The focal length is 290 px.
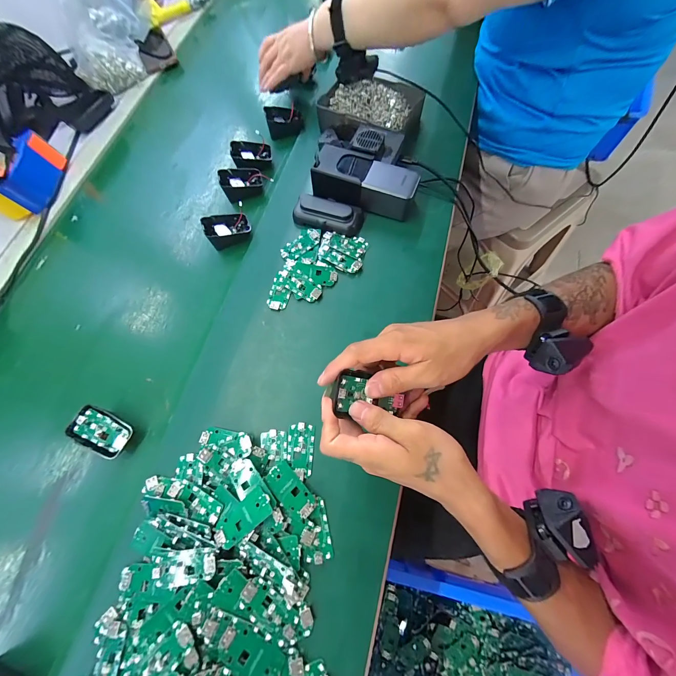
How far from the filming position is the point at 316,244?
17.58 inches

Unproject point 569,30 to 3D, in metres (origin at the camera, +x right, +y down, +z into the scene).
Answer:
(0.339, -0.450, 0.429)

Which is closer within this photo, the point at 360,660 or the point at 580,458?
the point at 360,660

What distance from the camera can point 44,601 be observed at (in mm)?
332

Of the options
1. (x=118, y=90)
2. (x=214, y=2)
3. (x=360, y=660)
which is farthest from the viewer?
(x=214, y=2)

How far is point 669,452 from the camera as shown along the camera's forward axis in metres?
0.22

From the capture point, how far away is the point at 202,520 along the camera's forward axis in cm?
31.5

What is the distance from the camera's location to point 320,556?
311mm

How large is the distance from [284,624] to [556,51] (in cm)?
84.2

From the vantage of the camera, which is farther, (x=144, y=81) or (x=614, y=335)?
(x=144, y=81)

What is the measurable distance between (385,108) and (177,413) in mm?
590

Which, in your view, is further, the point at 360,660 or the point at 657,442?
the point at 360,660

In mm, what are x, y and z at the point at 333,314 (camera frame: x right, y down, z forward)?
(-6, -34, 417)

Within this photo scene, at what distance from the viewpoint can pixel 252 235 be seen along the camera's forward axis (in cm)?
47.4

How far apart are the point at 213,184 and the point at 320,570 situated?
0.61 meters

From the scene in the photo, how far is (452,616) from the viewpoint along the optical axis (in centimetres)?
54.3

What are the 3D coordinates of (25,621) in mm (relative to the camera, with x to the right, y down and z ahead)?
(-350, 317, 328)

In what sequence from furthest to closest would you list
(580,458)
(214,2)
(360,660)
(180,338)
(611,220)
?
(611,220) → (214,2) → (180,338) → (580,458) → (360,660)

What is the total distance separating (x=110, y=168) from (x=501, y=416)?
37.33 inches

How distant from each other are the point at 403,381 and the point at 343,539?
7.81 inches

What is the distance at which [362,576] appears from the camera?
1.012 ft

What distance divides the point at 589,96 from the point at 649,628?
0.70m

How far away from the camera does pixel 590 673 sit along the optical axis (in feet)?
0.77
